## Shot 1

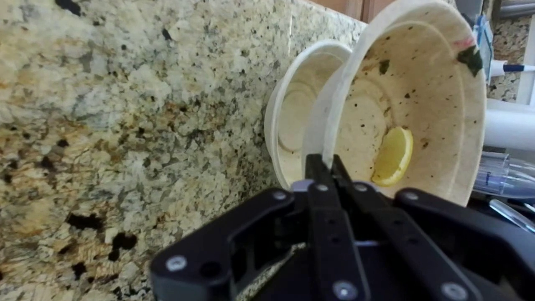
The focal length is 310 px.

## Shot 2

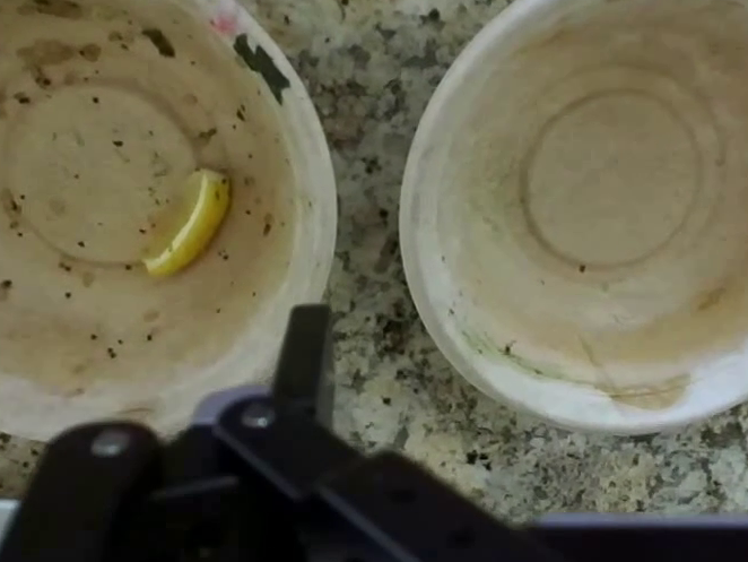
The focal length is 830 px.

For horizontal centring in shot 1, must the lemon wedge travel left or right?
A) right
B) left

B

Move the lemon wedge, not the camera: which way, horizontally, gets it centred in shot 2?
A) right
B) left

A

